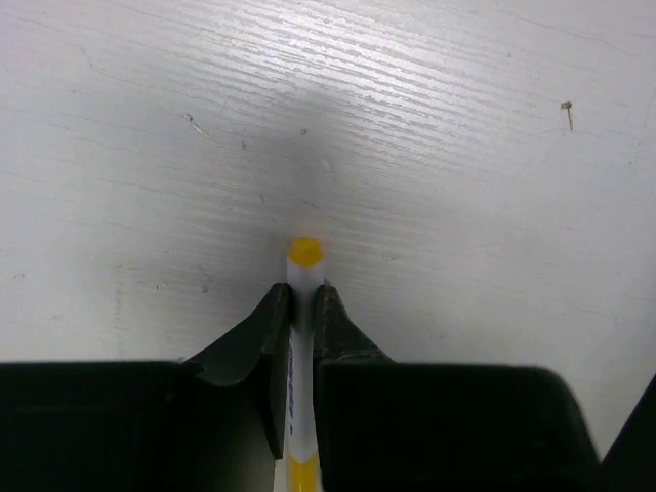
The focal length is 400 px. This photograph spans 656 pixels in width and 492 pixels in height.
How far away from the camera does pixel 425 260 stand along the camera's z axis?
14.8 centimetres

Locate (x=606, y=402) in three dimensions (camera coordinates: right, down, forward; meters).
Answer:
(0.123, 0.066, 0.171)

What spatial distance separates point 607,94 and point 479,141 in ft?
0.146

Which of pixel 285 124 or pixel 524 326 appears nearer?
pixel 285 124

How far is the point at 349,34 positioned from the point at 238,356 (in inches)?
4.00

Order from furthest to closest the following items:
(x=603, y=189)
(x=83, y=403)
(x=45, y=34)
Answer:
(x=603, y=189) → (x=45, y=34) → (x=83, y=403)

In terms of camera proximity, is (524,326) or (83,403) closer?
(83,403)

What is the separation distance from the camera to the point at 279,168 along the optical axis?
13.6cm

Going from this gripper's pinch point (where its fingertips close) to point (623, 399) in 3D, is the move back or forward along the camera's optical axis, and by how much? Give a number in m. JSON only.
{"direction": "forward", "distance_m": 0.021}

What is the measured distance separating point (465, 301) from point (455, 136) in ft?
0.203

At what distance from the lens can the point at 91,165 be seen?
0.439 feet

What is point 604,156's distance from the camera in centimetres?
13.9

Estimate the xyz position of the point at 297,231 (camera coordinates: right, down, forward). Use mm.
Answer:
(-8, -7, 143)

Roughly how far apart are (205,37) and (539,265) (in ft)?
0.462

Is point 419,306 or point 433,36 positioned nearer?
point 433,36

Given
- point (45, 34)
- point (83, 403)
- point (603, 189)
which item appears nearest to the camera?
point (83, 403)

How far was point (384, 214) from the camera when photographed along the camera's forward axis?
0.467 ft

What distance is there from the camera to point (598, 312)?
0.516 feet

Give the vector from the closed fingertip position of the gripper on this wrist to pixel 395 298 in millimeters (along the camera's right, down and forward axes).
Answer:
(34, 2, 3)

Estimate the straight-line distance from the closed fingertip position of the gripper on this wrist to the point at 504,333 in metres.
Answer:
0.081

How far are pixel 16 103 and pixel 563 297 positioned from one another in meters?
0.204

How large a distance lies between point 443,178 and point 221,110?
0.078 meters

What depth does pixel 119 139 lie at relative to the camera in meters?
0.132

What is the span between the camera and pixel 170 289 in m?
0.148

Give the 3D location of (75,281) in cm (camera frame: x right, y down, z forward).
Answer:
(-9.0, 1.2, 14.6)

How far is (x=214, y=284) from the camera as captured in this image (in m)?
0.149

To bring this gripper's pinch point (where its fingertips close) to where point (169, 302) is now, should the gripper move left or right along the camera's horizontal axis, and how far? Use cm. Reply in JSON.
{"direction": "left", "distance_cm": 5.1}
